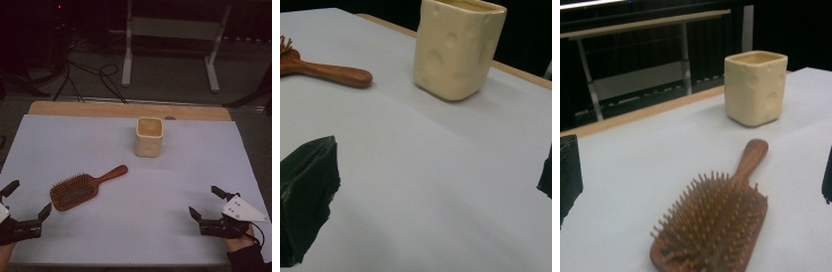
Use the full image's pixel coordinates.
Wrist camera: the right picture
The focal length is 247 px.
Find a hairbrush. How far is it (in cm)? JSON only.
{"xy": [714, 219], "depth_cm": 22.1}
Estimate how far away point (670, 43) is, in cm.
194.9
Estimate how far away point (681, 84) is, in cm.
245.6
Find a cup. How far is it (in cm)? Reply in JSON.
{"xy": [755, 87], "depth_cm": 38.9}
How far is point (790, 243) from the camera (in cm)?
23.2
